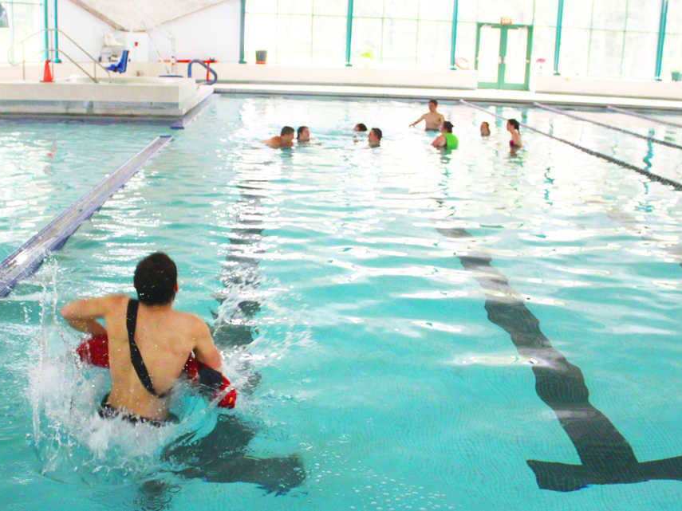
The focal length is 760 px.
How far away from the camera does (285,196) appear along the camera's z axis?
23.3 ft

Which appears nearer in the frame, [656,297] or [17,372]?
[17,372]

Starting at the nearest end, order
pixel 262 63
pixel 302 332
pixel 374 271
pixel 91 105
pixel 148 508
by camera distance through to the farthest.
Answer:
pixel 148 508 < pixel 302 332 < pixel 374 271 < pixel 91 105 < pixel 262 63

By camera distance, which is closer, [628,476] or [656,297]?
[628,476]

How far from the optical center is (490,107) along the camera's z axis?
18920 millimetres

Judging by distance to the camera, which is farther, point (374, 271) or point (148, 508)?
point (374, 271)

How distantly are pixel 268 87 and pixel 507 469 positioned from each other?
19.5m

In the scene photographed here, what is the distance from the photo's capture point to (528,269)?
493 centimetres

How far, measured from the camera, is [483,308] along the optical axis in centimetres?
418

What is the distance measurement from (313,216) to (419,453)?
12.4 ft

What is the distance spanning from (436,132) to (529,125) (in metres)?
3.10

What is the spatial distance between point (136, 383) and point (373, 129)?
8613 mm

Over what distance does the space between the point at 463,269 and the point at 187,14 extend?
21.6 metres

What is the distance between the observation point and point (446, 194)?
751 cm

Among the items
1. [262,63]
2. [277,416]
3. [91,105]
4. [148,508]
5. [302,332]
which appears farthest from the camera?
[262,63]

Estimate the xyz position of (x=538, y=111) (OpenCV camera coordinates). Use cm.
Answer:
(476, -349, 1832)

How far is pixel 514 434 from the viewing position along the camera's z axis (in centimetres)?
284

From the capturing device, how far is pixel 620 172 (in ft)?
31.0

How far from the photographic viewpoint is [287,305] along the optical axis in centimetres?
415

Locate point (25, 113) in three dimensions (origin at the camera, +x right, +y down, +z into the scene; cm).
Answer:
(-511, -230, 1237)

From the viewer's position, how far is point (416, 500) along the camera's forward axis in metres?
2.41

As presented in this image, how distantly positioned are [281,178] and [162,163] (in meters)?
1.56

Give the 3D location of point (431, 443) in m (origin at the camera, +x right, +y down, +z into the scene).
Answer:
(0.33, 0.69, 2.78)
